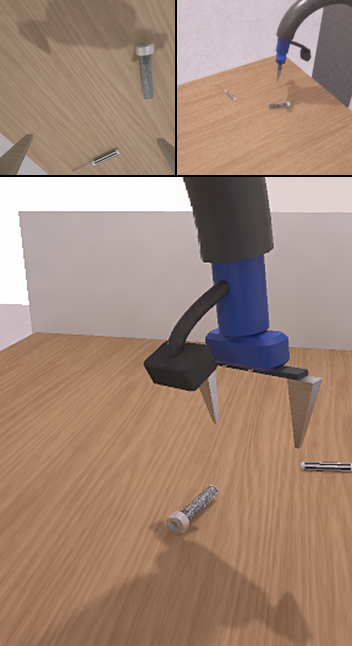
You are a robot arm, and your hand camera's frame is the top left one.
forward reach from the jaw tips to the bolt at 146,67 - 10.0 cm
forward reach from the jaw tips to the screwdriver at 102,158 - 13.5 cm
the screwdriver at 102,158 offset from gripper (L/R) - right: 2.9 cm
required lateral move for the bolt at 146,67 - right
